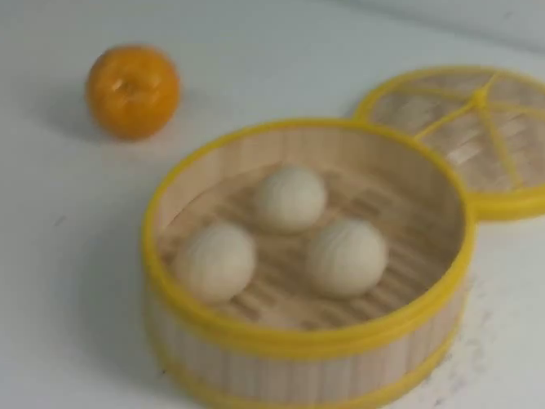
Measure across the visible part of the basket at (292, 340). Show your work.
True size ≈ 19.7 cm
Edge pixels: (143, 264), (469, 264)
Apparent size = 469 − 143 = 326 px
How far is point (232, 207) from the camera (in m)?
0.533
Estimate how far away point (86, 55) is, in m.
0.831
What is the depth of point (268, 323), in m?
0.437
